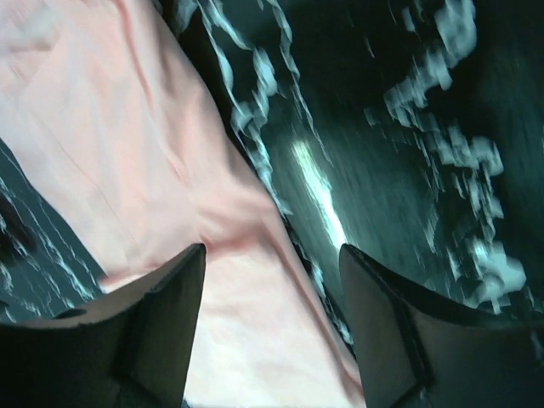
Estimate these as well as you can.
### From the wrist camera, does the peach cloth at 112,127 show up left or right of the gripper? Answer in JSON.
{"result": "left"}

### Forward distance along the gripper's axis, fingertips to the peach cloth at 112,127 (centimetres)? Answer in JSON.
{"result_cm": 13.9}

